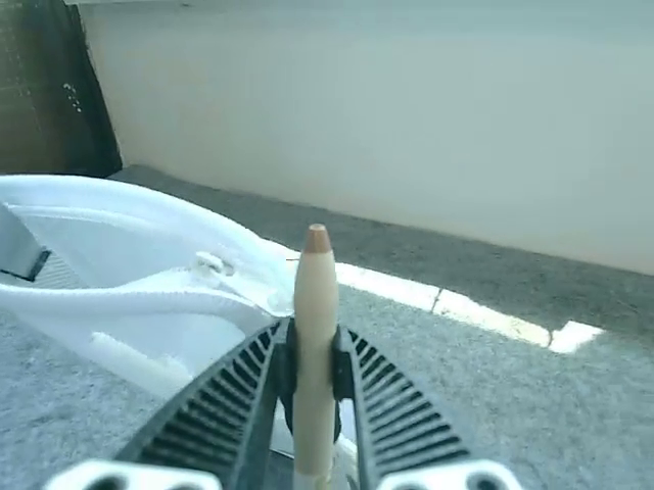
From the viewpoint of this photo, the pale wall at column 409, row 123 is 46.9 cm away.
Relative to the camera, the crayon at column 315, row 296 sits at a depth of 11.8 cm.
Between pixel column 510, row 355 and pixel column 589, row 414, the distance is 6.5 cm.
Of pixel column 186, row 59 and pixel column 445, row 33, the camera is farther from pixel column 186, row 59.
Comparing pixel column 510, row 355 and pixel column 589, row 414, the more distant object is pixel column 510, row 355.
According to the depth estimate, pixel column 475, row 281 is 43.2 cm from the camera.
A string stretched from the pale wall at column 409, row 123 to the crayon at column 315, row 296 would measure 38.5 cm.
